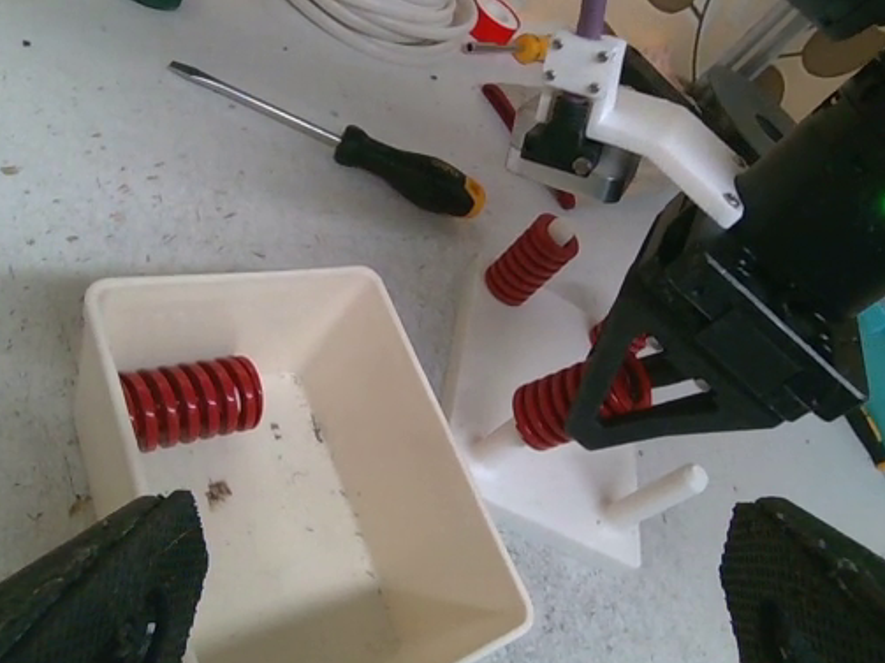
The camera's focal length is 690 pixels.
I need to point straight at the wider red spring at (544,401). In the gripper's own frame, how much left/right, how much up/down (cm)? It's 2.7 cm right and 7.8 cm down.
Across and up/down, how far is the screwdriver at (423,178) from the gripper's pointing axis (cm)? Move the gripper 3.1 cm left and 4.4 cm down.
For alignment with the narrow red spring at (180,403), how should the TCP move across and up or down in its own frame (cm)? Go 10.5 cm left and 6.9 cm down.
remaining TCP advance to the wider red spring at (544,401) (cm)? I'd say 14.9 cm.
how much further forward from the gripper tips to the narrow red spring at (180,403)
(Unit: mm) That'd be 132 mm.
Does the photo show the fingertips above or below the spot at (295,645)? In the photo, the fingertips are above the spot at (295,645).
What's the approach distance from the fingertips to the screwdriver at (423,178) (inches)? 13.2 in in the pointing direction.
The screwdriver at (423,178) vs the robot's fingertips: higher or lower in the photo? The screwdriver at (423,178) is higher in the photo.
